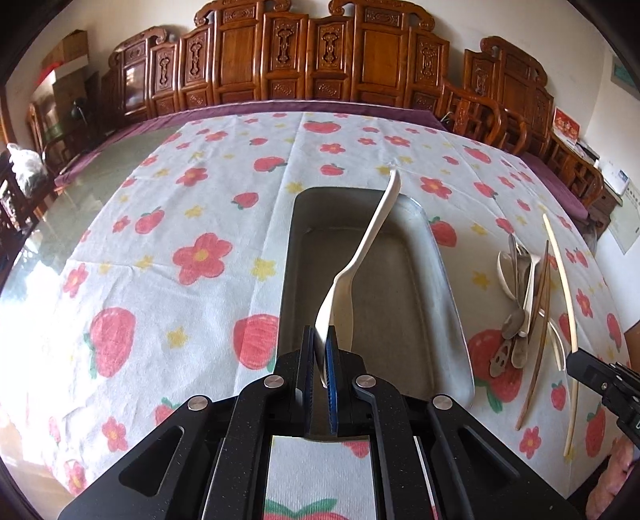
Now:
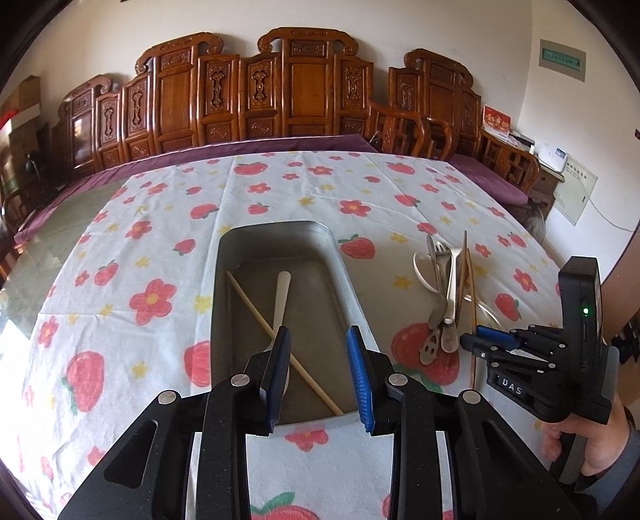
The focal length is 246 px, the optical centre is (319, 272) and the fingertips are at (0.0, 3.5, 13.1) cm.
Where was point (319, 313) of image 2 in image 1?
[397, 300]
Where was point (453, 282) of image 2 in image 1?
[531, 292]
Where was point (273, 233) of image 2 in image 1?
[356, 199]
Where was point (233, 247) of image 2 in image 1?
[308, 209]
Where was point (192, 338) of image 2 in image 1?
[246, 308]
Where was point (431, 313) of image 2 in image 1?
[507, 321]
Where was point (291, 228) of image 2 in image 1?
[376, 197]
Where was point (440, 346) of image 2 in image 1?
[509, 359]
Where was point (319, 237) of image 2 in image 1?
[406, 212]
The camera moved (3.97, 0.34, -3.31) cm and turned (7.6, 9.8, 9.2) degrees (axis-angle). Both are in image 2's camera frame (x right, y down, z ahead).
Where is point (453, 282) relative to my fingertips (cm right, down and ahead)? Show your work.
Match in image 1: (531, 292)
Lens distortion: too large to triangulate
Estimated depth ~ 26.6 cm
Right of the camera ~ 16.2 cm
Down from the camera ~ 1.3 cm
Offset = (right, down, depth) - fingertips = (16.2, 1.3, 26.6) - (0.0, 3.5, 13.1) = (16.2, -2.2, 13.5) cm
Would the fingertips close on that exact spot? no
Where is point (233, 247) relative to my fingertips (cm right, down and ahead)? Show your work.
Match in image 1: (308, 209)
Lens distortion: too large to triangulate
Estimated depth ~ 26.7 cm
Right of the camera ~ -9.8 cm
Down from the camera ~ -2.8 cm
Offset = (right, down, depth) - fingertips = (-9.8, -2.8, 26.7) - (0.0, 3.5, 13.1) = (-9.8, -6.3, 13.6) cm
Would the fingertips close on that exact spot? no
